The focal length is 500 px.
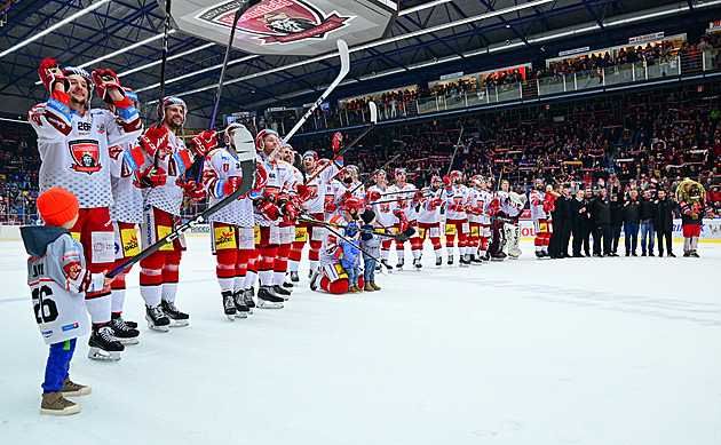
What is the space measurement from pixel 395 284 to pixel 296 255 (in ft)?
4.01

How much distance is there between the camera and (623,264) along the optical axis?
7.95 metres

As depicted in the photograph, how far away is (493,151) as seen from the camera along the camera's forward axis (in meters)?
22.0

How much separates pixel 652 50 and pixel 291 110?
16912 millimetres

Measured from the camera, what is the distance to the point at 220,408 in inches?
72.6

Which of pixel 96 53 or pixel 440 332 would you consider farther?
pixel 96 53

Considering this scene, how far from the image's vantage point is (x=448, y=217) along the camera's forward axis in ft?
28.6

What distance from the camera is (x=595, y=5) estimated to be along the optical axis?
56.3ft

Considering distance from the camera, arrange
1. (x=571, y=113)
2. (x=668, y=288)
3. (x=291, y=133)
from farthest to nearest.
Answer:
(x=571, y=113) > (x=668, y=288) > (x=291, y=133)

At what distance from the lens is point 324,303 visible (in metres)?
4.43

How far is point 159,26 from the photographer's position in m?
18.1

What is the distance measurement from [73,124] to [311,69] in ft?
77.8

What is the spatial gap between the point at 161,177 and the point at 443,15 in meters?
18.4

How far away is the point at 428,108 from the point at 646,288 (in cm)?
1802

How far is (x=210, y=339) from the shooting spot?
9.93 feet

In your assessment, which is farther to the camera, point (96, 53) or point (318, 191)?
point (96, 53)

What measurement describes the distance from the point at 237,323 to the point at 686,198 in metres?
10.1

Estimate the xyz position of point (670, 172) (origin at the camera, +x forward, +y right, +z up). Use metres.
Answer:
(15.90, 9.94, 1.62)

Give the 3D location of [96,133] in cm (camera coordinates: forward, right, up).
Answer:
(271, -144, 49)

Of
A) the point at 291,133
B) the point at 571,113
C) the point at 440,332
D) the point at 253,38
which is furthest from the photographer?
the point at 571,113

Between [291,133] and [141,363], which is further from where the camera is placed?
[291,133]

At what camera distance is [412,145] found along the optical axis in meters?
24.7

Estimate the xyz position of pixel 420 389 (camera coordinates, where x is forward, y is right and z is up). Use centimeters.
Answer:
(203, 25, -69)
